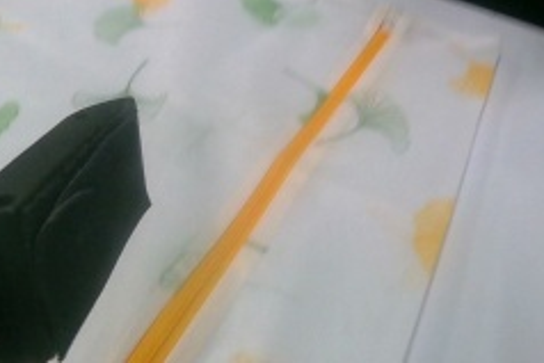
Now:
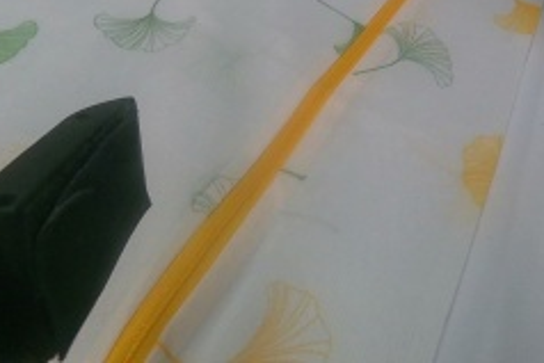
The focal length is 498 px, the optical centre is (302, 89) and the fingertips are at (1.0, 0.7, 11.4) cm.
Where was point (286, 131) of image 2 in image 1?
[251, 204]
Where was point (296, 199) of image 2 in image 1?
[259, 272]
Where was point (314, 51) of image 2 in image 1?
[279, 122]
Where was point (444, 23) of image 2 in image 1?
[403, 89]
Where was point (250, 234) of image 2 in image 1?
[215, 307]
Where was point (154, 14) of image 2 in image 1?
[129, 91]
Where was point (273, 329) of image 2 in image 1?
out of view
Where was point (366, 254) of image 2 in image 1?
[324, 323]
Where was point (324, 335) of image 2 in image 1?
out of view
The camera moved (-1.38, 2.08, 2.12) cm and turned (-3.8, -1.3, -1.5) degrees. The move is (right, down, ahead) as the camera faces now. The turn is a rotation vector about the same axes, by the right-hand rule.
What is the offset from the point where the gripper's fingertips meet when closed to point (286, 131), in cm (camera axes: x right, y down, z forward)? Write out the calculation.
Same point in image 1: (251, 204)
Lens distortion: small
With the camera's turn undone = (251, 204) rotated by (3.8, 1.3, 1.5) degrees = (260, 168)
Shift in y = 168 - 131 = 37 px
Pixels from centre = 168 - 89 = 79 px
Depth = (focal length * move down - pixels from centre * move ahead) / shift = (498 * 2.08 - 79 * 2.12) / 37 = (1035.84 - 167.48) / 37 = 868.36 / 37 = 23.5 cm
Right of the camera = (x - centre x) * depth / focal length = (286 - 302) * 23.5 / 498 = -0.8 cm
Down from the camera = (y - centre y) * depth / focal length = (131 - 89) * 23.5 / 498 = 2.0 cm
Offset = (right, down, depth) - fingertips = (-0.8, 2.0, 23.5) - (1.0, 0.7, 11.4) = (-1.8, 1.3, 12.1) cm
Between the fingers? no
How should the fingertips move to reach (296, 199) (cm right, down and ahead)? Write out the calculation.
Same point in image 1: (259, 272)
Lens distortion: small
With the camera's turn undone = (259, 272) rotated by (3.8, 1.3, 1.5) degrees = (267, 234)
Shift in y = 234 - 199 = 35 px
Pixels from centre = 234 - 89 = 145 px
Depth = (focal length * move down - pixels from centre * move ahead) / shift = (498 * 2.08 - 145 * 2.12) / 35 = (1035.84 - 307.4) / 35 = 728.44 / 35 = 20.8 cm
Right of the camera = (x - centre x) * depth / focal length = (296 - 302) * 20.8 / 498 = -0.3 cm
Down from the camera = (y - centre y) * depth / focal length = (199 - 89) * 20.8 / 498 = 4.6 cm
Offset = (right, down, depth) - fingertips = (-0.3, 4.6, 20.8) - (1.0, 0.7, 11.4) = (-1.3, 3.9, 9.4) cm
Between the fingers? no
